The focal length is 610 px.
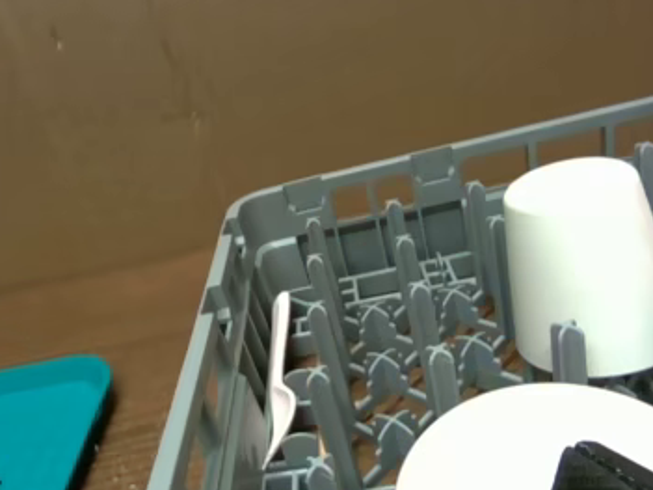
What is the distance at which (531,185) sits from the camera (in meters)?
0.293

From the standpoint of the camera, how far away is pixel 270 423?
1.145 feet

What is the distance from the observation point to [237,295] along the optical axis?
372 millimetres

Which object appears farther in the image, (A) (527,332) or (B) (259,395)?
(B) (259,395)

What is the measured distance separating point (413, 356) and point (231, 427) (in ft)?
0.441

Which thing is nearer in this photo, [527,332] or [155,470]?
[155,470]

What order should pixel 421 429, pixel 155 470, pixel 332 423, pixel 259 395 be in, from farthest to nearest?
pixel 259 395
pixel 421 429
pixel 332 423
pixel 155 470

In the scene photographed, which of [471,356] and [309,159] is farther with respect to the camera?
[309,159]

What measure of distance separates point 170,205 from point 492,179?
32.9cm

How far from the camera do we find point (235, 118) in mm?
582

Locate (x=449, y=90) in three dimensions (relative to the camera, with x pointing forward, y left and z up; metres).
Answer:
(0.571, -0.112, 0.143)

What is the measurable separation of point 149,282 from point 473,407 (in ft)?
1.472

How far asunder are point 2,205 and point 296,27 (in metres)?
0.366

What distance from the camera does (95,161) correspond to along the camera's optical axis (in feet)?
1.973

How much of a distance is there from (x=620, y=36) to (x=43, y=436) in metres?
0.573

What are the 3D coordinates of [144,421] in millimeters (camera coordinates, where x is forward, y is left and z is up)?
(408, 127, -123)

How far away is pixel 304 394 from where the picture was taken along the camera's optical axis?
0.367 meters

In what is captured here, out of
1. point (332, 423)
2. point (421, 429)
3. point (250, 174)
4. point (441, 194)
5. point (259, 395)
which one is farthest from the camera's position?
point (250, 174)

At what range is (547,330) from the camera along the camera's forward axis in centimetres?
28.8

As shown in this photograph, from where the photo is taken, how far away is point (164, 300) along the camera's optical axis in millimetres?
563

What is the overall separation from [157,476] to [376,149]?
43.4 centimetres

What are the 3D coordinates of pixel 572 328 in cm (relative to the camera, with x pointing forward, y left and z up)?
(25.1, -9.8, -3.4)

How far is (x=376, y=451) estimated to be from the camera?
0.330 metres
